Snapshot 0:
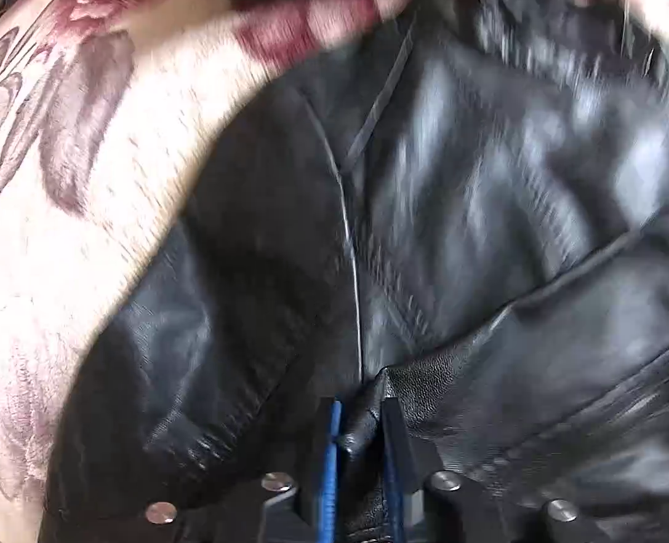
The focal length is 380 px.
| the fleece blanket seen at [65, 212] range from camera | 23.1 centimetres |
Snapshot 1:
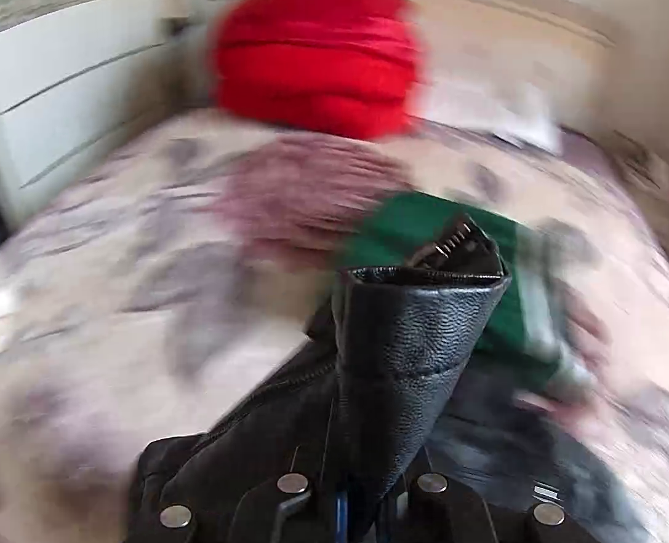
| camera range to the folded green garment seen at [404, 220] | 62.0 centimetres |
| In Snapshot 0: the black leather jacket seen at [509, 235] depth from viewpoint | 16.1 centimetres |
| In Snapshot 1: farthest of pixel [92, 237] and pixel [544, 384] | pixel [92, 237] |
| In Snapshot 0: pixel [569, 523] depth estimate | 5.5 centimetres |
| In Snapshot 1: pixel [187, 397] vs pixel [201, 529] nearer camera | pixel [201, 529] |
